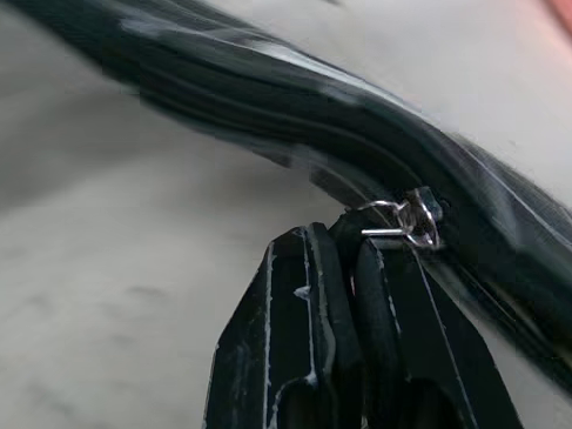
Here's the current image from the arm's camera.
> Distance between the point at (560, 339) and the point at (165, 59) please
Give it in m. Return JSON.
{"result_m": 0.091}
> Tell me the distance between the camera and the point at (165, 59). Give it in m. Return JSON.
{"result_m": 0.096}
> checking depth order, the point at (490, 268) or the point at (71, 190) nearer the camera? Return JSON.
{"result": "point at (490, 268)"}
